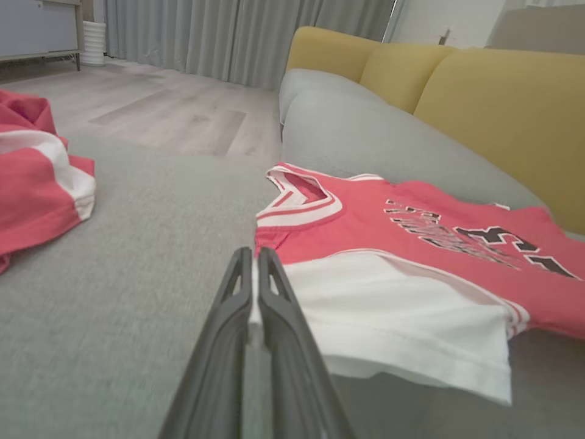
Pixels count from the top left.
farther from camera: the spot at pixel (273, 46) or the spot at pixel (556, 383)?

The spot at pixel (273, 46).

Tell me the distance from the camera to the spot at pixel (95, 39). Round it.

96 inches.

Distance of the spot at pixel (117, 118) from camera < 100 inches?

Yep.

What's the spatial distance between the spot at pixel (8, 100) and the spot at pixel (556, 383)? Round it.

19 inches.

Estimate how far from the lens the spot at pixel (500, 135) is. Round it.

39 inches.

